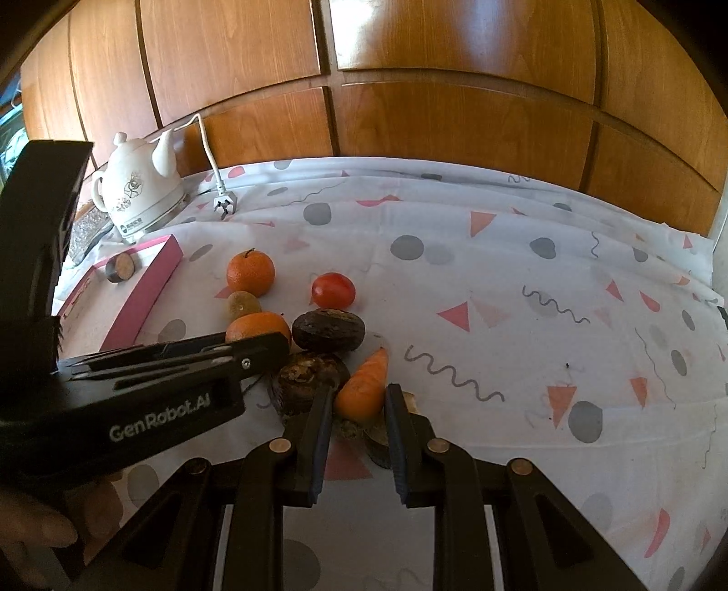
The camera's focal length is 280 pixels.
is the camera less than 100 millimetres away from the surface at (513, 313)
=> no
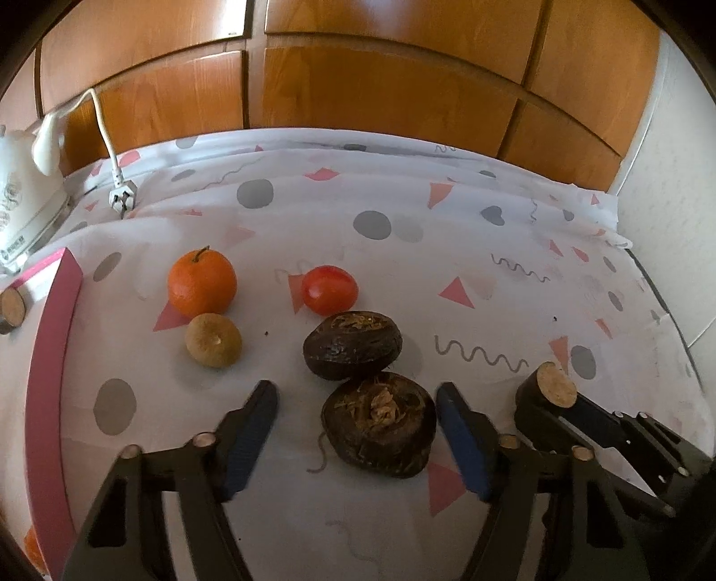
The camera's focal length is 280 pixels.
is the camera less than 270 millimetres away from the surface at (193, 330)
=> yes
